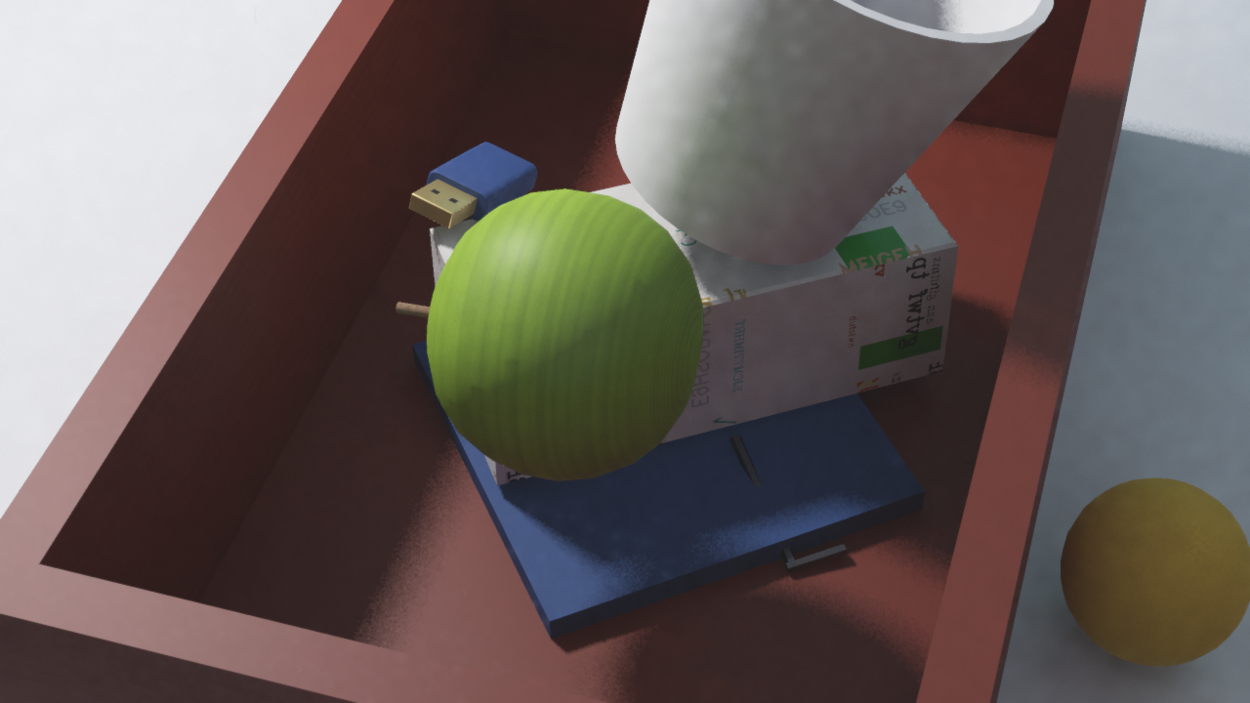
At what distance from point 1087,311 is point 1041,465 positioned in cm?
14.7

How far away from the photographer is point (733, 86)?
0.457 m

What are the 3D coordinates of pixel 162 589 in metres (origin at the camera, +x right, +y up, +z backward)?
(-0.105, -0.054, -0.480)

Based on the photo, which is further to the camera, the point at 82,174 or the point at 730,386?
the point at 82,174

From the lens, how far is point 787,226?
0.483 meters

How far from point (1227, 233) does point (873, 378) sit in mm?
126

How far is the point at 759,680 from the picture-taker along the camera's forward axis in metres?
0.484

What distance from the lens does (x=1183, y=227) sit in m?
0.594

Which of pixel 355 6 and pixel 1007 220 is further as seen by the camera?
pixel 1007 220

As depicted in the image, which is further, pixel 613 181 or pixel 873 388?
pixel 613 181

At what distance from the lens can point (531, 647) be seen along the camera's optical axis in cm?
49.2

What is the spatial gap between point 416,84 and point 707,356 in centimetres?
12.8

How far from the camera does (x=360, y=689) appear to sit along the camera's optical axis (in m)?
0.397

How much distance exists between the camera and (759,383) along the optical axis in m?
0.521

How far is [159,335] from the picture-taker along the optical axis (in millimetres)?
464

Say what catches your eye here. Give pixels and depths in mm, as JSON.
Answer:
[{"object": "ball", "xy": [1156, 571], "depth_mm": 460}]

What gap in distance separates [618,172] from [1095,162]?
0.158m

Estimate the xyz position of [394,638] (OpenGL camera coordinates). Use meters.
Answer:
(-0.054, -0.067, -0.494)
